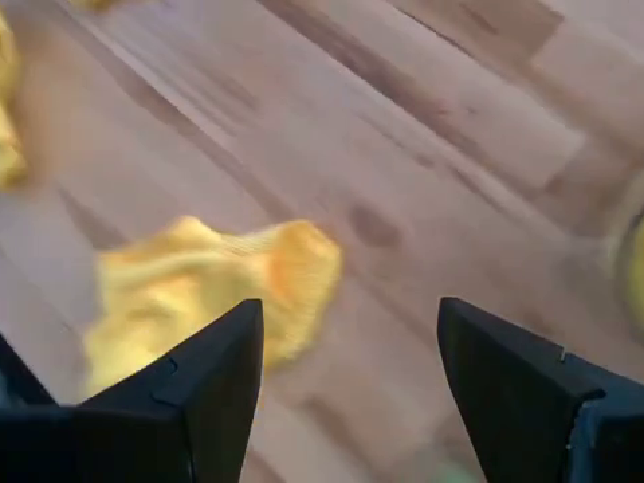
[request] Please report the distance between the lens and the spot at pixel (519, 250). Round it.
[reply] Close to 24 centimeters.
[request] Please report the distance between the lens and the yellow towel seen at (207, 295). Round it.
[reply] Close to 26 centimeters.
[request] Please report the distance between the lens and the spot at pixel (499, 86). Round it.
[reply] Close to 24 centimeters.
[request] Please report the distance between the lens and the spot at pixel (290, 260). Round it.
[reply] Close to 25 centimeters.
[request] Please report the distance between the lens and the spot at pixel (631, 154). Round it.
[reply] Close to 22 centimeters.
